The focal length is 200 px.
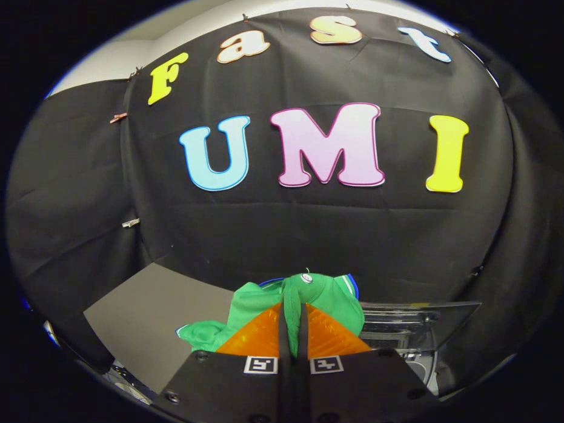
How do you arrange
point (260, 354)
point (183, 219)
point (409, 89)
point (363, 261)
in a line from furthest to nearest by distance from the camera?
point (183, 219) → point (363, 261) → point (409, 89) → point (260, 354)

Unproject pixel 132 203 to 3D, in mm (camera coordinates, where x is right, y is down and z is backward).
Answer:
(-884, -65, -895)

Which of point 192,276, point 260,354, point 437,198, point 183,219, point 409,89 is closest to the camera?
point 260,354

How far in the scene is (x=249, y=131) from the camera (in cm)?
66.3

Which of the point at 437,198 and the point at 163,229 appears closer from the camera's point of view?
the point at 437,198

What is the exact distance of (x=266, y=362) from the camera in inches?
2.34

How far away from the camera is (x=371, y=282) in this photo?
2.479 ft

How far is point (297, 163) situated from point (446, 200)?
1.916 feet

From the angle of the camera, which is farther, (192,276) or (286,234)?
(192,276)

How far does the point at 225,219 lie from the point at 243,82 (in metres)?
0.676

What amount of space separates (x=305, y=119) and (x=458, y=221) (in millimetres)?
742

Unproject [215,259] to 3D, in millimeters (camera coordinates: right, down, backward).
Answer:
(-355, 289, -969)

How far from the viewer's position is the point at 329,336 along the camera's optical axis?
8.7cm

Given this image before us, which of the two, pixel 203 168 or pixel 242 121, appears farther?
pixel 203 168

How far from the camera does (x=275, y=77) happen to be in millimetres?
548

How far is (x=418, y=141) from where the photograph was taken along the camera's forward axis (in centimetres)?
49.6

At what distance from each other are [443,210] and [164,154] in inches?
49.07

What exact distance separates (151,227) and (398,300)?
1.443 m

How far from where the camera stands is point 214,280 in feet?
3.450

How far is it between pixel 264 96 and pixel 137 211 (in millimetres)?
980

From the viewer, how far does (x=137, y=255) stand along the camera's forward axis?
0.938m

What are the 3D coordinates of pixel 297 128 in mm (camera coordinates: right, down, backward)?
(49, -329, -612)

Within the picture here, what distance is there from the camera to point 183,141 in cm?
73.9
